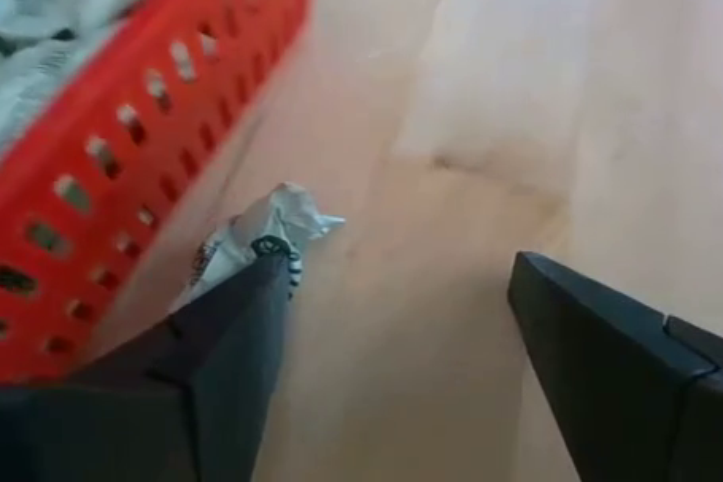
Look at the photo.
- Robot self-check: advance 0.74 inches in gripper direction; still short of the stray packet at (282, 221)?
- no
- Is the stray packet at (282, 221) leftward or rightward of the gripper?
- left
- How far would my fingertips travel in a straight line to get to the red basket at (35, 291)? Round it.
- 3 inches
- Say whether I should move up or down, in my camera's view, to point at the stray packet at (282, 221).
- up
